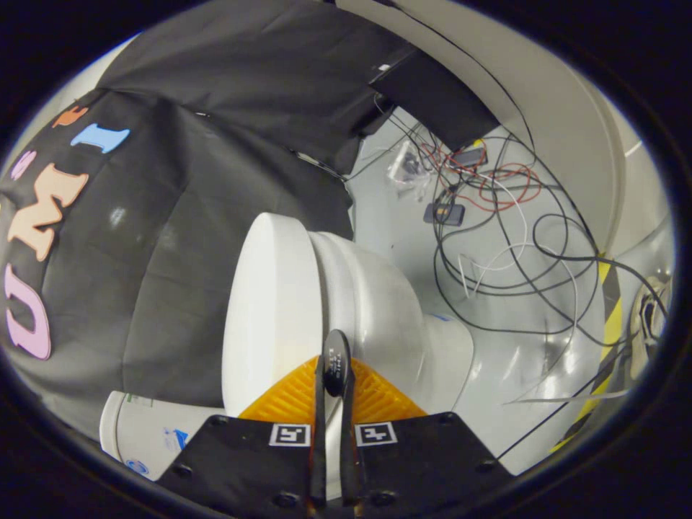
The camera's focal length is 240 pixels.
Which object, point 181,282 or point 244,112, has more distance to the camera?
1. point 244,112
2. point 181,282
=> 1. point 244,112
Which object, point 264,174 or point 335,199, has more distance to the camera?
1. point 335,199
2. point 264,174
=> 1. point 335,199
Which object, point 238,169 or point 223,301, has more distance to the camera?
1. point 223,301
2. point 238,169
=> 2. point 238,169
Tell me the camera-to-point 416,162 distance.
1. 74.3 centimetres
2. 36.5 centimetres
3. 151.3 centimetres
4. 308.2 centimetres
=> 1. 74.3 centimetres
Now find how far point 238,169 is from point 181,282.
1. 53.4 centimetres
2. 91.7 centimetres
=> 1. 53.4 centimetres
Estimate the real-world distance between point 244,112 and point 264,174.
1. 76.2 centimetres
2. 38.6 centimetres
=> 2. 38.6 centimetres
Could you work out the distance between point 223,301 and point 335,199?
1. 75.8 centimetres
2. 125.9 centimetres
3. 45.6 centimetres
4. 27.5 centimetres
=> 1. 75.8 centimetres
